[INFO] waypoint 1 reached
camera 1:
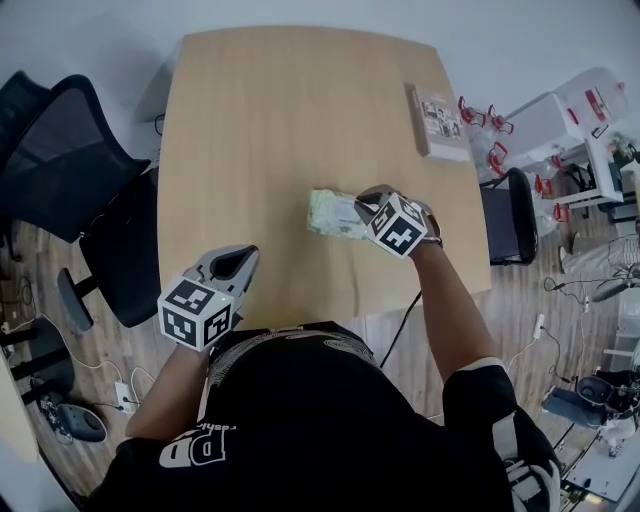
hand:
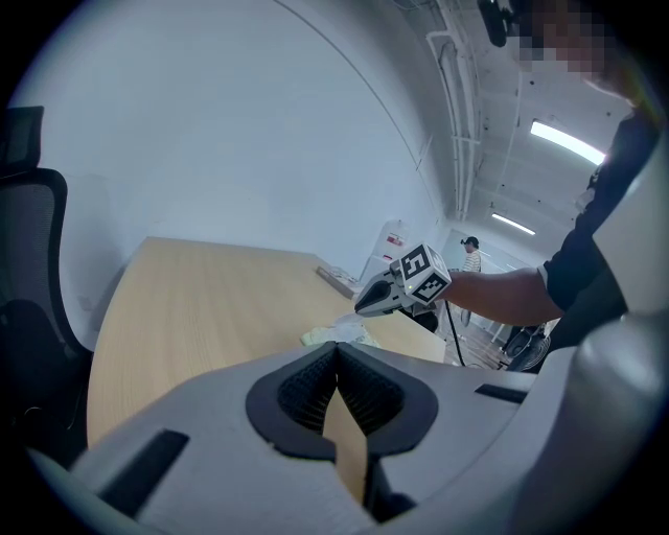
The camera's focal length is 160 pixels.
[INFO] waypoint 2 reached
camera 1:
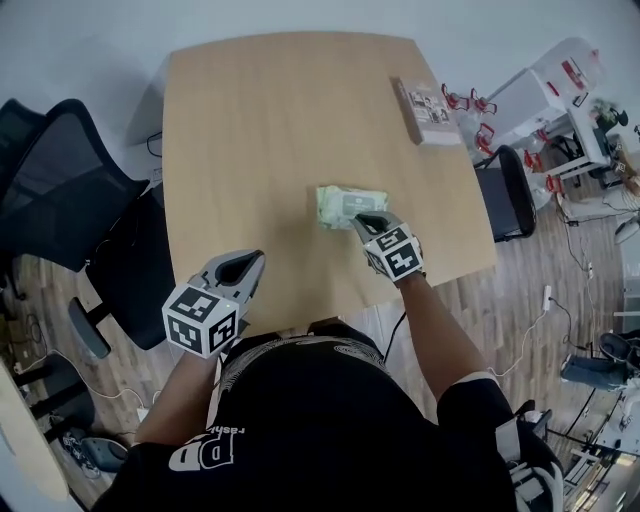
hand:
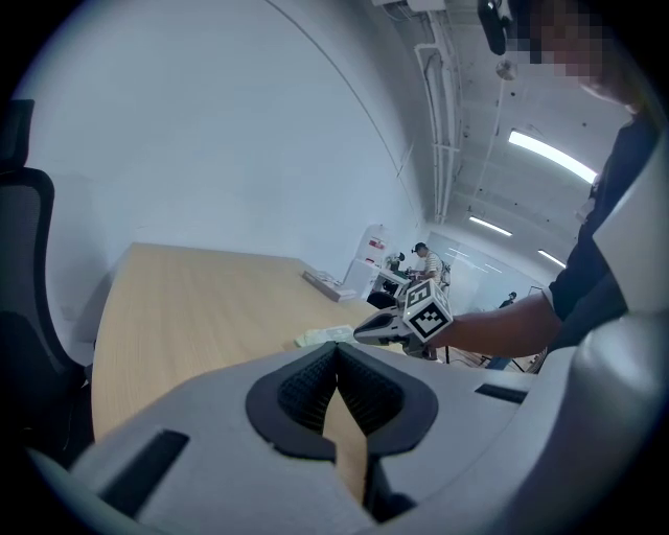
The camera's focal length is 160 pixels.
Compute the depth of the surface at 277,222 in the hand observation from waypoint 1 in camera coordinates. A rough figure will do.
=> 35 in
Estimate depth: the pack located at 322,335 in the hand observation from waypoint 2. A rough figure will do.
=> 14 in
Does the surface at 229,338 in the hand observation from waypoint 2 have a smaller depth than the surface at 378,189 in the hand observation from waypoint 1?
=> Yes
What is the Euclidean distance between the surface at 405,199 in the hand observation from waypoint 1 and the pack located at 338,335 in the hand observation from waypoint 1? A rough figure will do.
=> 81 in
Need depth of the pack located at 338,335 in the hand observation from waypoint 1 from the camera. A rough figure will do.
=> 13 in
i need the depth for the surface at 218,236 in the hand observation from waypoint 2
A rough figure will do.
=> 28 in
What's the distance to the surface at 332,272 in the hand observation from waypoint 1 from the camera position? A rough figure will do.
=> 33 in
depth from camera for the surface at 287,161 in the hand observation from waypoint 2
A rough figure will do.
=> 32 in
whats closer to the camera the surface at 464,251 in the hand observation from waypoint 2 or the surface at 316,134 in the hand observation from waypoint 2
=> The surface at 316,134 in the hand observation from waypoint 2
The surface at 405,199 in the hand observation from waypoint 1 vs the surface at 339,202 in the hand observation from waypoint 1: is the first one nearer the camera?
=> No
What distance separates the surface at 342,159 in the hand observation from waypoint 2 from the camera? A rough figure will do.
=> 44 in
